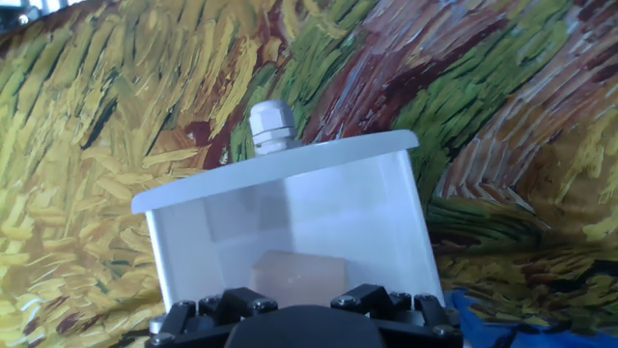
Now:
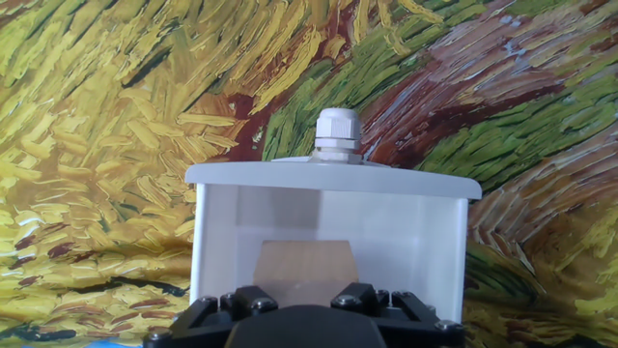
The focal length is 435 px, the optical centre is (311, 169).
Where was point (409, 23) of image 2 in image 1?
[337, 5]
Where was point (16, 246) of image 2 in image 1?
[24, 332]
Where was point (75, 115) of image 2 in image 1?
[45, 189]
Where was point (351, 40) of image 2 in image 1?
[285, 38]
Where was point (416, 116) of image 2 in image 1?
[371, 92]
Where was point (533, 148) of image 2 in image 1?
[495, 89]
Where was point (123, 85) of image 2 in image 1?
[82, 147]
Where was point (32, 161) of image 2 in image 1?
[17, 245]
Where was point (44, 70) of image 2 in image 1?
[5, 154]
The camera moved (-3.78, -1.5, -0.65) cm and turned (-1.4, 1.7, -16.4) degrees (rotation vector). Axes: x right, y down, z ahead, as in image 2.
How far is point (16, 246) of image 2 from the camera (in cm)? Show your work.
Match in image 1: (24, 332)
Lens distortion: small
Without the rotation = (24, 332) rotated by (1.4, -1.7, 16.4) degrees = (-27, 233)
Disparity in x = -27 - 16 = -43 px
Pixels from centre = -27 - 311 = -338 px
Depth = (focal length · move right - pixels from centre · move ahead) / disparity = (435 · (-3.78) - (-338) · (-0.65)) / (-43) = (-1644.3 - 219.7) / (-43) = -1864 / (-43) = 43.3 cm
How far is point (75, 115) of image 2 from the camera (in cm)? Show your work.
Match in image 1: (45, 189)
Lens distortion: small
Without the rotation = (45, 189) rotated by (1.4, -1.7, 16.4) degrees = (34, 99)
Disparity in x = 34 - 75 = -41 px
Pixels from centre = 34 - 311 = -277 px
Depth = (focal length · move right - pixels from centre · move ahead) / disparity = (435 · (-3.78) - (-277) · (-0.65)) / (-41) = (-1644.3 - 180.05) / (-41) = -1824.35 / (-41) = 44.5 cm
